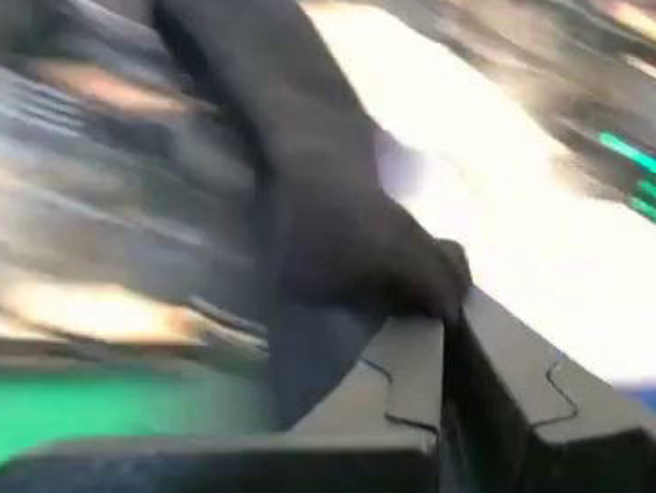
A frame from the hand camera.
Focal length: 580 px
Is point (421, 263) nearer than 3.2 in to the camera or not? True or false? false
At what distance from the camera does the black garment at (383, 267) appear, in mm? approximately 105 mm
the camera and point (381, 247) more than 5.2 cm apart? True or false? true
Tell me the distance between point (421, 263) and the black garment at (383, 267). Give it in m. approximately 0.007 m
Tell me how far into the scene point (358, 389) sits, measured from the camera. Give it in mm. approximately 67 mm
